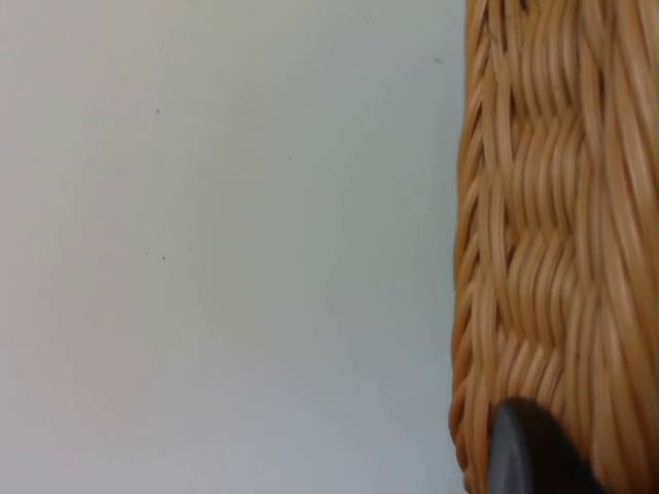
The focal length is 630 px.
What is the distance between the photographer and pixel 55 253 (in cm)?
24.4

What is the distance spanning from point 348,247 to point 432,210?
0.189 ft

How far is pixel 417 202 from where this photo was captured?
13.11 inches

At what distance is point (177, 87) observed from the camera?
27.2 cm

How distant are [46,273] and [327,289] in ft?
0.402

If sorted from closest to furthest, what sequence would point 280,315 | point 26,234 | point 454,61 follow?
point 26,234
point 280,315
point 454,61

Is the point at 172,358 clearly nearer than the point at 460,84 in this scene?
Yes

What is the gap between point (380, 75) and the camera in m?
0.326

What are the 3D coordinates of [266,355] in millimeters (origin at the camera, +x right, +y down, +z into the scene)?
(-30, 44, 284)

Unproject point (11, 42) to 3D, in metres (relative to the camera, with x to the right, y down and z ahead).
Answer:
(-0.122, -0.082, 0.241)

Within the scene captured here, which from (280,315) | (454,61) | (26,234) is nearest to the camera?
(26,234)

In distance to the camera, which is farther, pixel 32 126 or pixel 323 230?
pixel 323 230

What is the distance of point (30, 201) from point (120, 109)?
52 millimetres

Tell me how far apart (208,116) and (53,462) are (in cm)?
15.3

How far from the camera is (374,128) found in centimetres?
32.2

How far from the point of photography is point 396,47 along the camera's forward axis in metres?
0.332

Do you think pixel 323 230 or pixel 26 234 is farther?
pixel 323 230

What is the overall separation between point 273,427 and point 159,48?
0.563ft

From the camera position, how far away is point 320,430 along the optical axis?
0.295 metres

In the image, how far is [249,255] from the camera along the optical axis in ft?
0.929

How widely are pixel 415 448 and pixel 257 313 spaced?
0.111 metres

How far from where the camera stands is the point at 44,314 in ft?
0.791

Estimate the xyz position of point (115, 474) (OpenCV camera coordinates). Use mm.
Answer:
(-85, 85, 250)
